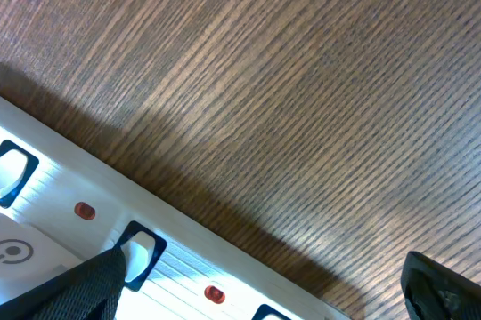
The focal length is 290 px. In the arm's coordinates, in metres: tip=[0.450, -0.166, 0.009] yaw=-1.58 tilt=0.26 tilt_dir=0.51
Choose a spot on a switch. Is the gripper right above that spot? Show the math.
Switch: pixel (2, 177)
Spot straight below the gripper: (270, 234)
Gap right in the image: about -0.094 m
Gap up in the image: about 0.025 m
Image right, in the arm's axes = (cos(yaw), sin(yaw)) = (cos(-1.58), sin(-1.58)) = (-0.009, -1.000)
Image up, in the arm's axes = (-sin(yaw), cos(yaw)) = (1.000, -0.009)
Move = gap right * image right + gap up * image up = -0.094 * (-0.009, -1.000) + 0.025 * (1.000, -0.009) = (0.026, 0.094) m
New position = tip + move = (0.450, -0.166) + (0.026, 0.094) = (0.476, -0.072) m
Distance to move = sqrt(0.026^2 + 0.094^2) = 0.098 m
Lined up (within 0.02 m)? 0.098 >= 0.02, so no
